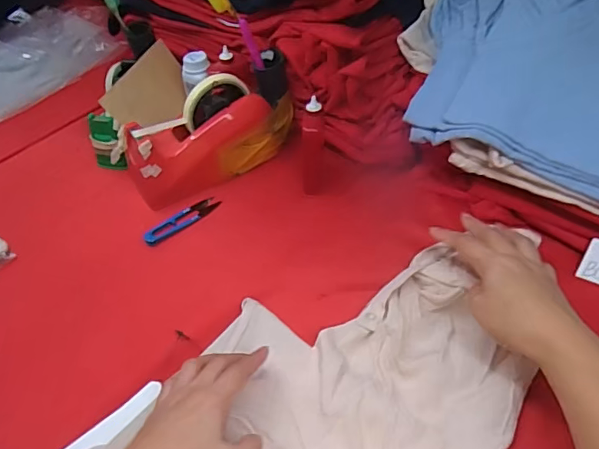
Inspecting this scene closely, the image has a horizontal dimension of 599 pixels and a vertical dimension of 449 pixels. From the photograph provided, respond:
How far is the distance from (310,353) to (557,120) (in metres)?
0.319

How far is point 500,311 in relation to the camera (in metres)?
0.379

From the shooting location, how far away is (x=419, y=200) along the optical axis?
1.913 feet

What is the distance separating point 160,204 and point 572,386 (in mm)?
446

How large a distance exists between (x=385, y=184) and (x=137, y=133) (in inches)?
11.90

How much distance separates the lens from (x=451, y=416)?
407 millimetres

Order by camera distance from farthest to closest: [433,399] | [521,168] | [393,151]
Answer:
[393,151] → [521,168] → [433,399]

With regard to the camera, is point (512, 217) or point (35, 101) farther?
point (35, 101)

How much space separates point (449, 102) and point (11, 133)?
25.02 inches

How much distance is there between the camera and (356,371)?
1.407 feet

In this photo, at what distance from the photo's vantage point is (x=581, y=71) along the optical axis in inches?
19.45

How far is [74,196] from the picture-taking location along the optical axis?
0.635 metres

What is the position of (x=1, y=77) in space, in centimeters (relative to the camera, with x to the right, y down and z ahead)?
(-50.8, -25.1, 78.2)

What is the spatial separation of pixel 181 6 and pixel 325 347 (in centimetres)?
57.0

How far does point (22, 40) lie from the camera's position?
0.888m

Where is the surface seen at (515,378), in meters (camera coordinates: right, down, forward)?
(0.183, 0.132, 0.427)

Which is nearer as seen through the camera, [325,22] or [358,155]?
[325,22]

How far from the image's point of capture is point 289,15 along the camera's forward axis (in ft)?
2.017

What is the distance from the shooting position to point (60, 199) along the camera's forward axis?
2.045ft

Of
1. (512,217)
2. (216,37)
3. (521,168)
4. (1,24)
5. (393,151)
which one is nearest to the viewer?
(521,168)

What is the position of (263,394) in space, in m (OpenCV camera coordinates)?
(-0.032, 0.149, 0.419)

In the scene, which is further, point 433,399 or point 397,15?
point 397,15

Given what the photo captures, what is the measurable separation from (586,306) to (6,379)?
0.630m
